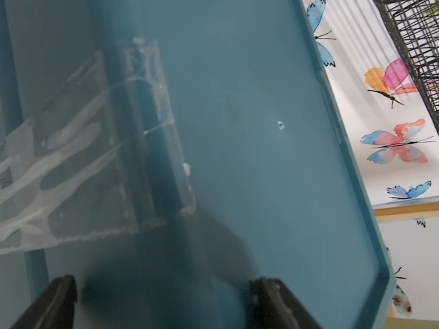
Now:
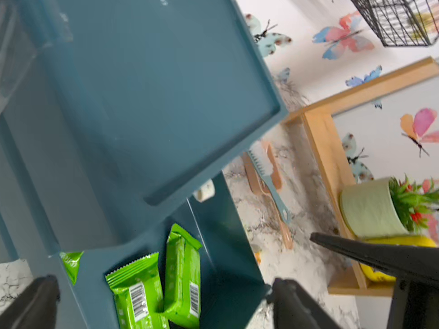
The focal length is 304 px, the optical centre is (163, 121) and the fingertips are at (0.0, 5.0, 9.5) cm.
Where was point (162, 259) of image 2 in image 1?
out of view
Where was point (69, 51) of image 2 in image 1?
[190, 231]
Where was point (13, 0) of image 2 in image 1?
[117, 130]
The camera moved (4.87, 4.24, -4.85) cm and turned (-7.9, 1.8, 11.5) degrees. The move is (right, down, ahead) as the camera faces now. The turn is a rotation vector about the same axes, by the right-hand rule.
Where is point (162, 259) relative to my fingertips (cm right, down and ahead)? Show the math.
Match in image 1: out of view, so can't triangulate
Depth by eye ≈ 29.1 cm
Right of the camera ≈ -0.2 cm
Down from the camera ≈ 12.4 cm
From the fingertips = (right, down, depth) - fingertips = (-0.2, 12.4, 29.1) - (0.0, 5.0, 9.5) = (-0.2, 7.4, 19.6) cm
Would the fingertips close on that exact spot? no
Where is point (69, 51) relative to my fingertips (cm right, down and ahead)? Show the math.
Match in image 1: (190, 231)
Lens distortion: small
Corrected for the turn = (190, 231) rotated by (7.9, -1.8, -11.5) degrees = (196, 179)
Disparity in y = 179 - 51 = 128 px
Pixels from centre = 179 - 121 = 58 px
Depth = (focal length × move down - pixels from centre × move ahead) / disparity = (304 × 4.24 - 58 × (-4.85)) / 128 = (1288.96 - (-281.3)) / 128 = 1570.26 / 128 = 12.3 cm
Right of the camera ≈ -3.9 cm
Down from the camera ≈ -2.7 cm
From the fingertips = (right, down, depth) - fingertips = (-3.9, -2.7, 12.3) - (0.0, 5.0, 9.5) = (-3.9, -7.7, 2.8) cm
Would the fingertips close on that exact spot? no
